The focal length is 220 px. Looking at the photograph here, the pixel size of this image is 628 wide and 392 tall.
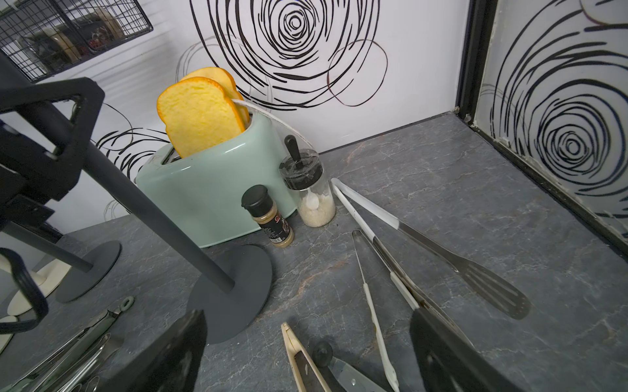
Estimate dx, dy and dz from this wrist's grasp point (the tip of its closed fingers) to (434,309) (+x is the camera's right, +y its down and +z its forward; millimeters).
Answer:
(129, 59, 128)

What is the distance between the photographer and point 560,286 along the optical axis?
222 millimetres

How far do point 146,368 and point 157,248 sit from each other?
50.1 centimetres

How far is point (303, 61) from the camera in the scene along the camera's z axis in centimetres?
43.3

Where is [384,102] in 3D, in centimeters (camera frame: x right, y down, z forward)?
(17.1, -19.0, 48.4)

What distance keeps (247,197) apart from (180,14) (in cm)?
33.5

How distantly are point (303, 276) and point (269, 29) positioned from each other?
405mm

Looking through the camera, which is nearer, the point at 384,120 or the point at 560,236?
the point at 560,236

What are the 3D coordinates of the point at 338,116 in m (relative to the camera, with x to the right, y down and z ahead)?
(0.070, -0.167, 0.501)

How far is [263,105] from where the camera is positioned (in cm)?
48.5

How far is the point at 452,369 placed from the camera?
0.07 metres

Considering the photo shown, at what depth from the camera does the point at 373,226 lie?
0.34 metres

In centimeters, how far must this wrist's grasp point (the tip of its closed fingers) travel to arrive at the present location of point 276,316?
22.6

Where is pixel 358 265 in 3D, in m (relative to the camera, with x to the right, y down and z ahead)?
(0.071, 0.091, 0.304)

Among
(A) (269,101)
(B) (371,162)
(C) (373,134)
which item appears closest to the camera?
(B) (371,162)

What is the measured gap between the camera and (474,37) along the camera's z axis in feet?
1.29

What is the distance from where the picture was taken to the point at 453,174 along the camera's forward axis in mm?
356

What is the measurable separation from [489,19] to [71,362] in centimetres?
85.5

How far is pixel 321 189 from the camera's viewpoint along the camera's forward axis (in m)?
0.33

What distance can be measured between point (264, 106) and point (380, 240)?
0.36 meters

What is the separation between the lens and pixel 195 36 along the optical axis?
0.40 m

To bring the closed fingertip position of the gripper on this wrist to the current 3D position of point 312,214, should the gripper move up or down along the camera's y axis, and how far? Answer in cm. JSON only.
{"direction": "up", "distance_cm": 2.2}

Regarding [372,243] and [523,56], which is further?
[523,56]

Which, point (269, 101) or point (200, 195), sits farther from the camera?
point (269, 101)

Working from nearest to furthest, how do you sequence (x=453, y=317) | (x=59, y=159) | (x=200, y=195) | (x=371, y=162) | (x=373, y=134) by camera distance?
(x=59, y=159)
(x=453, y=317)
(x=200, y=195)
(x=371, y=162)
(x=373, y=134)

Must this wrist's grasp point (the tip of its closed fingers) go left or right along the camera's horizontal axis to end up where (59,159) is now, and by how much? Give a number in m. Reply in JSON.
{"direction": "left", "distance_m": 0.171}

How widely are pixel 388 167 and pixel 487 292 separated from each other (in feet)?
0.77
